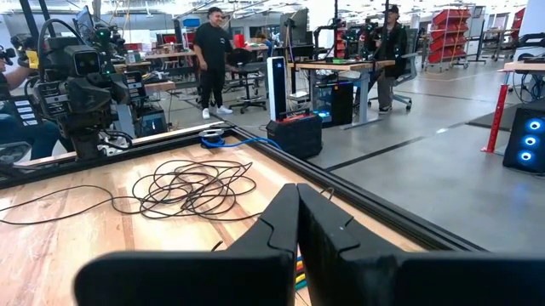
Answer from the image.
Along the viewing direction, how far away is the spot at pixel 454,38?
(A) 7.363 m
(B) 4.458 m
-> (B)
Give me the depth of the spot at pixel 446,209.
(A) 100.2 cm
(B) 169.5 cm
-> (B)
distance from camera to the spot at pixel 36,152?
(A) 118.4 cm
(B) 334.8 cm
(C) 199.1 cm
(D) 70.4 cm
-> (C)
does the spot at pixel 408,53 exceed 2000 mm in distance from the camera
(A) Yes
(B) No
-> (A)
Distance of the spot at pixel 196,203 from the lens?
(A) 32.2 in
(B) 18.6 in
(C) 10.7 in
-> (B)
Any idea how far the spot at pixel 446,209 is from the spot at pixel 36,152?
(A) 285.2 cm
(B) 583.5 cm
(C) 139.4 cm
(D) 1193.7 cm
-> (A)
